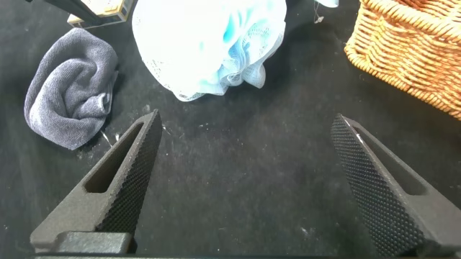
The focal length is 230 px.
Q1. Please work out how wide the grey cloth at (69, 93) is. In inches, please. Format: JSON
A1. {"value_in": 3.5}

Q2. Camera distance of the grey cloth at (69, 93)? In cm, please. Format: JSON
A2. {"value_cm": 25.5}

